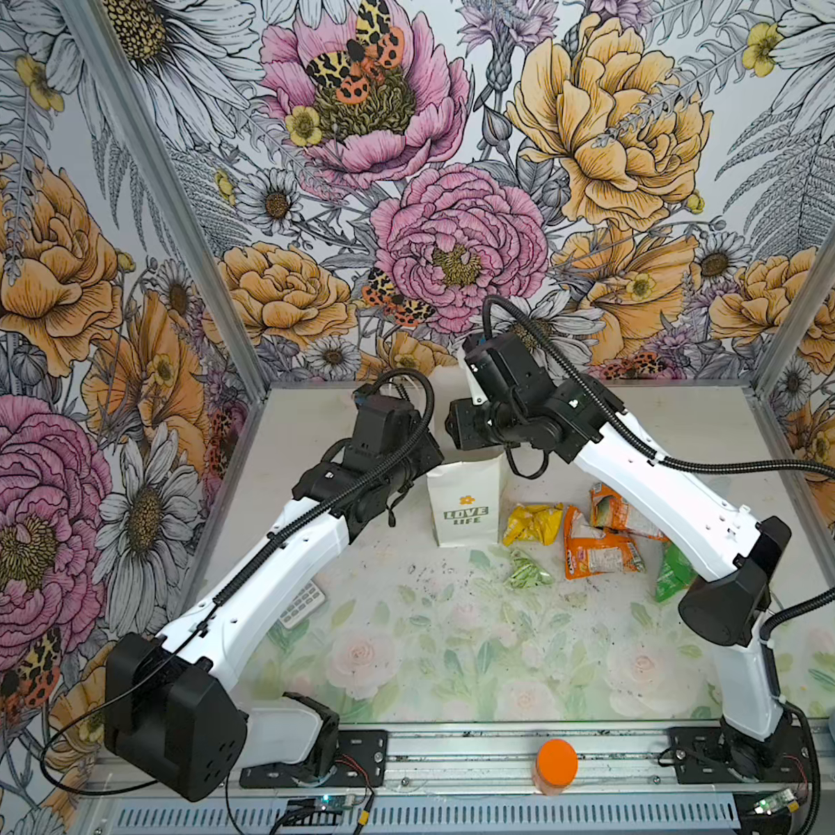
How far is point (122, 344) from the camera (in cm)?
81.0
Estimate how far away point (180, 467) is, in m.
0.967
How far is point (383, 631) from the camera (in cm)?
87.9
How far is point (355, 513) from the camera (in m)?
0.560
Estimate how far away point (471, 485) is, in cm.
81.6
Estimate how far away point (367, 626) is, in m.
0.881
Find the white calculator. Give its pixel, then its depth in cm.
(311, 596), 89.6 cm
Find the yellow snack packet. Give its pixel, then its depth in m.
(542, 523), 0.907 m
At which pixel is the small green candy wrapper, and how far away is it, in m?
(525, 575), 0.896 m
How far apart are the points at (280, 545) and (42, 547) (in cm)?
41.3
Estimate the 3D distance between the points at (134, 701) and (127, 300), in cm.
65.5
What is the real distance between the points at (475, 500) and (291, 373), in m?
0.657
